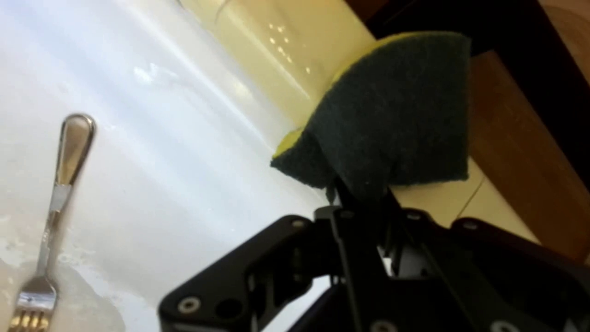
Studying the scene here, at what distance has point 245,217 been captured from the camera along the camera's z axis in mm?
329

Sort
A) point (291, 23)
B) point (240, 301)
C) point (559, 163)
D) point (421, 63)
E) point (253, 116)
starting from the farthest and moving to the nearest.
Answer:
1. point (559, 163)
2. point (253, 116)
3. point (291, 23)
4. point (421, 63)
5. point (240, 301)

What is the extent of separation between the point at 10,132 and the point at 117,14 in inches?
5.14

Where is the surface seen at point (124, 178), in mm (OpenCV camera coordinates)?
(-152, 10, 298)

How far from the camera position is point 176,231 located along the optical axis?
31.2 cm

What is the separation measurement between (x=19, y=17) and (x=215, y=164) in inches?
7.68

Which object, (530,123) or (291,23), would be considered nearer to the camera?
(291,23)

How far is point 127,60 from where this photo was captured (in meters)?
0.296

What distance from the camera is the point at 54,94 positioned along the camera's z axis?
282mm

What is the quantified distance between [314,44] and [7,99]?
10.52 inches

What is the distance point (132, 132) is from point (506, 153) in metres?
1.437

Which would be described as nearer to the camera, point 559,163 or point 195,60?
point 195,60

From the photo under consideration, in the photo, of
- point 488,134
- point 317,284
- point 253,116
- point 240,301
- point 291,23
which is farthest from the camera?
point 488,134

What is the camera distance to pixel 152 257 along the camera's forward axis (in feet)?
1.006

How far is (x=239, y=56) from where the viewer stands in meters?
0.161

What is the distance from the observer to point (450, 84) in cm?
11.7

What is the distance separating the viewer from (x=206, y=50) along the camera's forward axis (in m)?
0.169

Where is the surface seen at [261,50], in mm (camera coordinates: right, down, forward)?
(-16, -53, 153)

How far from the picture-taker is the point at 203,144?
31.6 cm

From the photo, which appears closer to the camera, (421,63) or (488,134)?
(421,63)

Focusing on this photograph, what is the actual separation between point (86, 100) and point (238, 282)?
0.272m

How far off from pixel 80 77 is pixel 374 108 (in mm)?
274

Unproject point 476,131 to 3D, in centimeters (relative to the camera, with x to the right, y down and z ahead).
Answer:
(68.9, -13.9, 130.0)
